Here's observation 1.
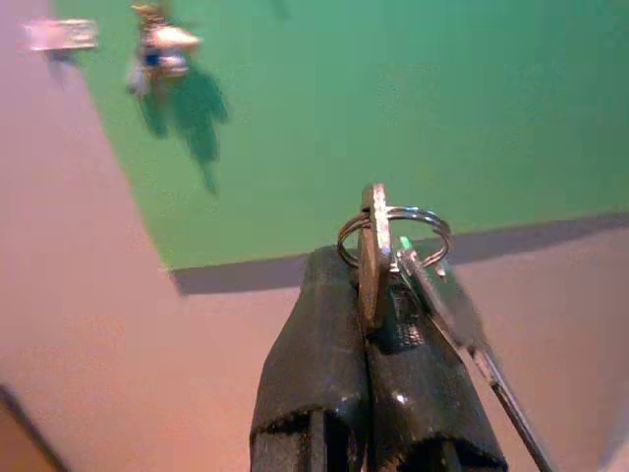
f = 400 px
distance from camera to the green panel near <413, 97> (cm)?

37

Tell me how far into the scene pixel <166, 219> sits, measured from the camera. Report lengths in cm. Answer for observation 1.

44

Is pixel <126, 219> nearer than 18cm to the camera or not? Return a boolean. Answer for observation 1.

false

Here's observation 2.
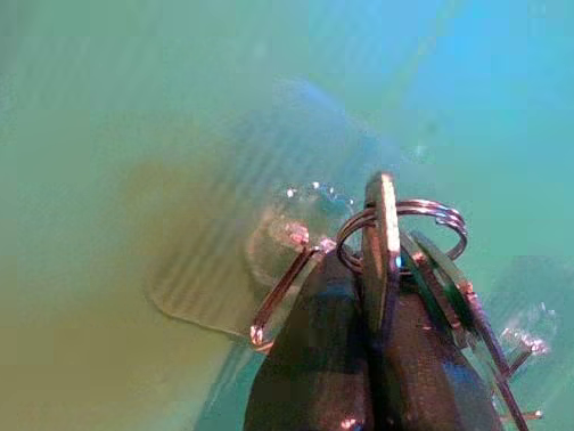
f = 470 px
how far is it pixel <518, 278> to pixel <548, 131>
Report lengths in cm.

4

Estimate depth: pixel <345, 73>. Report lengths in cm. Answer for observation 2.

9

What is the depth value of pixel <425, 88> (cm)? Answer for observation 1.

37

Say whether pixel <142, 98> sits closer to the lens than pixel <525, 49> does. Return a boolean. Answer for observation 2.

true

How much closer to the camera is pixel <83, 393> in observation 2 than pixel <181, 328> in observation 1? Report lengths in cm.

44

